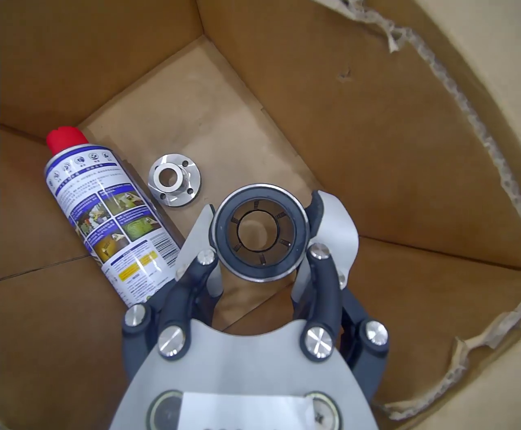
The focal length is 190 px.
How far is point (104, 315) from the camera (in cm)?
14.3
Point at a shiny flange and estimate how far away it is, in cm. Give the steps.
Position in the image: (175, 180)
Endpoints: (157, 160), (192, 200)
Span in the image = sqrt((192 - 157)**2 + (200 - 160)**2) = 53 px
True span ~ 5.6 cm
Depth = focal length * true span / span in the image = 190 * 5.6 / 53 = 20.1 cm
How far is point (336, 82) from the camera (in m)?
0.104
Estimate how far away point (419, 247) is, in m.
0.128
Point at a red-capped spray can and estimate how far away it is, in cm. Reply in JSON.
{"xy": [109, 215], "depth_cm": 14.8}
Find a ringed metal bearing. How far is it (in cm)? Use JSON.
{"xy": [222, 238], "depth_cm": 10.0}
